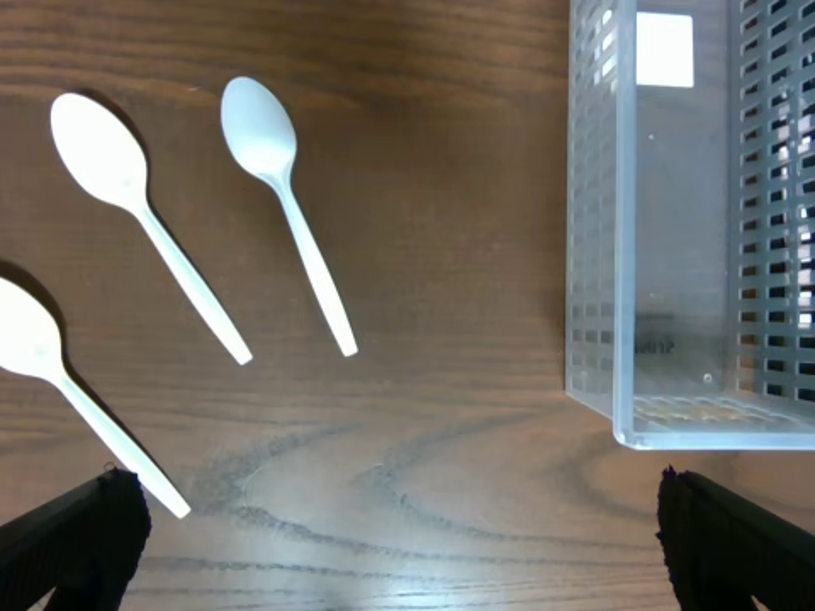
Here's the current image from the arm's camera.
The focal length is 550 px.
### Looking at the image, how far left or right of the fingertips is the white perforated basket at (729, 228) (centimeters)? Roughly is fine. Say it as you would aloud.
Right by twenty centimetres

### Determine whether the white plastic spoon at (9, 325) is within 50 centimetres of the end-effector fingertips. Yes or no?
Yes

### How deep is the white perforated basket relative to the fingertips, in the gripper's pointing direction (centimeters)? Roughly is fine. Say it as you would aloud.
Twenty-five centimetres

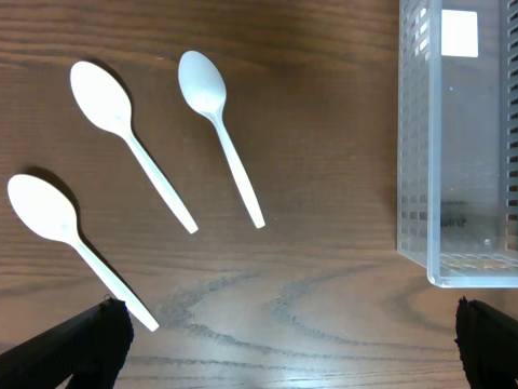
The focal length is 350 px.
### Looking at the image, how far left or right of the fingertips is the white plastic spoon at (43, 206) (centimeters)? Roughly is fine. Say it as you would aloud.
Left by twenty centimetres

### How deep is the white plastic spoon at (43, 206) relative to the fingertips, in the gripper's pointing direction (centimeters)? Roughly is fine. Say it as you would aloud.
Eighteen centimetres

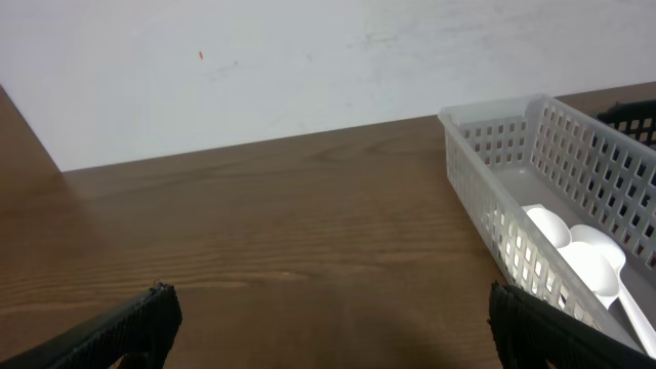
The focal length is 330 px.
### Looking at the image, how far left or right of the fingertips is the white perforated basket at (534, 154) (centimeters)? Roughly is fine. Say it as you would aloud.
Right by twenty-five centimetres

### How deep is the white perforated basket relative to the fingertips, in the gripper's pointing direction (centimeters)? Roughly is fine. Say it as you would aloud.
Thirty-one centimetres

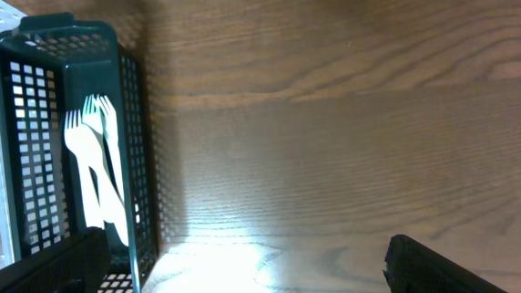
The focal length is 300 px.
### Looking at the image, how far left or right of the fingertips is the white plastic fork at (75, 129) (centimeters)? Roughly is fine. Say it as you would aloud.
Left by twenty-one centimetres

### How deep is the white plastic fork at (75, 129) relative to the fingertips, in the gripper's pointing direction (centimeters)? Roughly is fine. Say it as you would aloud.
Twenty-six centimetres

